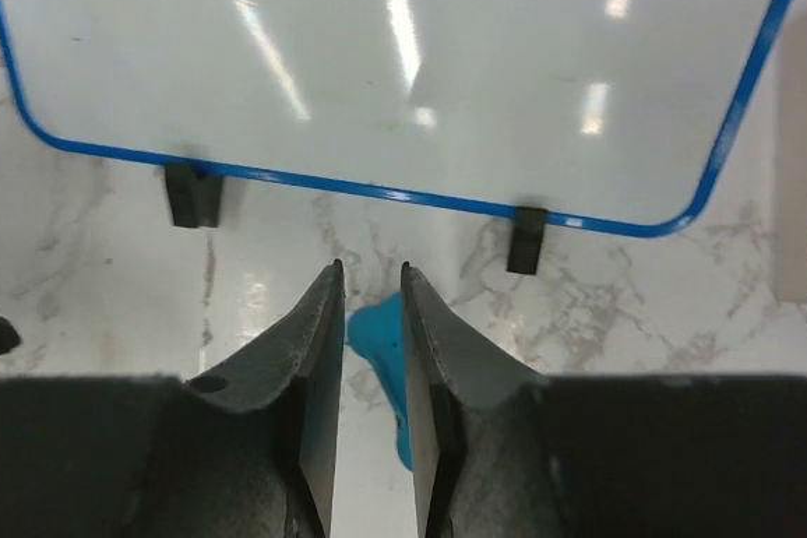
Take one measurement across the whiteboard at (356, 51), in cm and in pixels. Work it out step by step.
True size ≈ 32.1 cm
Edges: (4, 51), (767, 51)
Apparent size = 767 − 4 = 763 px
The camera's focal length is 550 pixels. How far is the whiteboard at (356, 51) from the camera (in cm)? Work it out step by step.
Distance = focal length × true size / apparent size = 550 × 32.1 / 763 = 23.1 cm
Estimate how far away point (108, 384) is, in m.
0.035
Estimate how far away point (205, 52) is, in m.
0.239
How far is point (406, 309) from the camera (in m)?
0.111
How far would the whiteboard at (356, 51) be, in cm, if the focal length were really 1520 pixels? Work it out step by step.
Distance = focal length × true size / apparent size = 1520 × 32.1 / 763 = 63.9 cm
